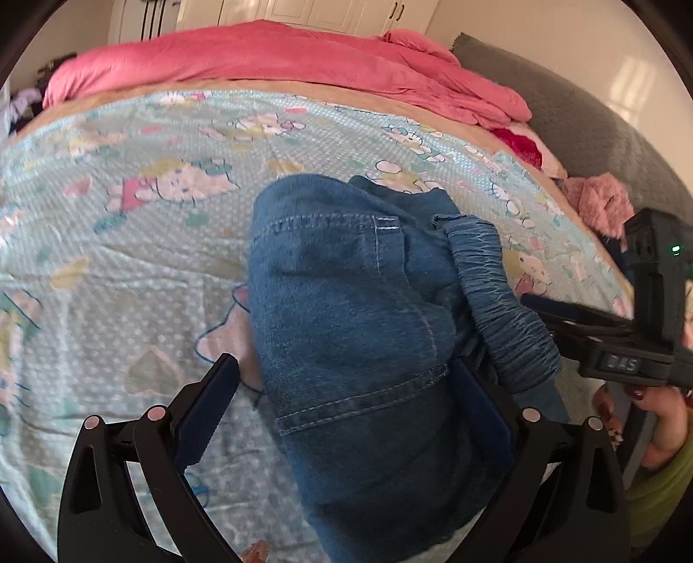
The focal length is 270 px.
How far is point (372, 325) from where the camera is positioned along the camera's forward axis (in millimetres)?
95

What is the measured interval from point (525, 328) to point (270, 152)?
0.871 ft

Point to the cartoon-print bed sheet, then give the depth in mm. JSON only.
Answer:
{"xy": [130, 269], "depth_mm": 124}

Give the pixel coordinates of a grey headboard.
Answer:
(585, 126)

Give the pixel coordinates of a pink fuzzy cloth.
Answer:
(602, 204)

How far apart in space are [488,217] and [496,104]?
1010mm

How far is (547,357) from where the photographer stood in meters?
0.097

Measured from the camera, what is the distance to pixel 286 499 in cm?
8.3

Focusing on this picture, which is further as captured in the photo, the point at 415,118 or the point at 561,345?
the point at 415,118

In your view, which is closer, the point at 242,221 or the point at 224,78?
the point at 242,221

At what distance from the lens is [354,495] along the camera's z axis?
2.82 inches

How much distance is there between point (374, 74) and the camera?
0.572 meters

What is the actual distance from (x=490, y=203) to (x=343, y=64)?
542 mm

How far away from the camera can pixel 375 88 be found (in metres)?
0.599

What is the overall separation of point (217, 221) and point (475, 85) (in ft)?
3.929

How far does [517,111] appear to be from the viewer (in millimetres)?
835

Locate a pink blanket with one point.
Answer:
(269, 56)

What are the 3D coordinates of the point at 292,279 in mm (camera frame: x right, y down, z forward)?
(-21, -2, 109)

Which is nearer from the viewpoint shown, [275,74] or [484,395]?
[484,395]

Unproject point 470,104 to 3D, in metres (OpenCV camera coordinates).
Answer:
(0.521, -0.743, 0.813)

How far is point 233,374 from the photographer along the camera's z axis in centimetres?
10.4
